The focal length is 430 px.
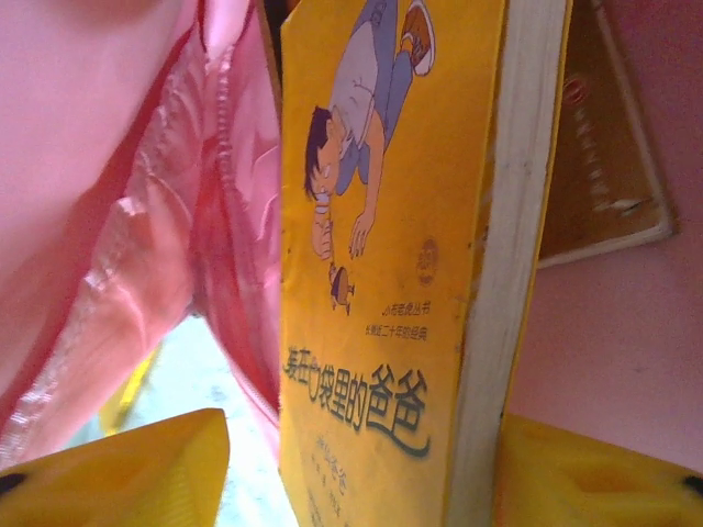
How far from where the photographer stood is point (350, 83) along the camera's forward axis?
11.1cm

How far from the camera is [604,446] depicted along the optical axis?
7.4 cm

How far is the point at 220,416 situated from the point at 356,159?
0.222 ft

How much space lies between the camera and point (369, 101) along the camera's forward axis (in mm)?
102

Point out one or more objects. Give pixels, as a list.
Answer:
- brown book (604,132)

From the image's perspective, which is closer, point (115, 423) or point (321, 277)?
point (321, 277)

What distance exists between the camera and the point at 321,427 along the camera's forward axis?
5.47 inches

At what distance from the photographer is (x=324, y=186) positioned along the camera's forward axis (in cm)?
12.9

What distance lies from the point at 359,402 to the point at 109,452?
59mm

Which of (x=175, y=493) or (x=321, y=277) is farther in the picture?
(x=321, y=277)

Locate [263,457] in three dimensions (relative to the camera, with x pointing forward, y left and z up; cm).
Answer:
(30.7, 6.3, -13.6)

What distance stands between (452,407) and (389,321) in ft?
0.081

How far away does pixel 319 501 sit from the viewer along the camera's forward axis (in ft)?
0.467

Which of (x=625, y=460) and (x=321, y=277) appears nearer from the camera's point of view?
(x=625, y=460)

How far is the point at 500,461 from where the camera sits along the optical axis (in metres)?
0.081

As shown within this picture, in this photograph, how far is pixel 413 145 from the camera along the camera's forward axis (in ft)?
0.283

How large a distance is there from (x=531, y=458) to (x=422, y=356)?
2.6 centimetres

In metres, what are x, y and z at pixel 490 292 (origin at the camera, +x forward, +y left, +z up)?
(0.072, -0.023, -0.004)
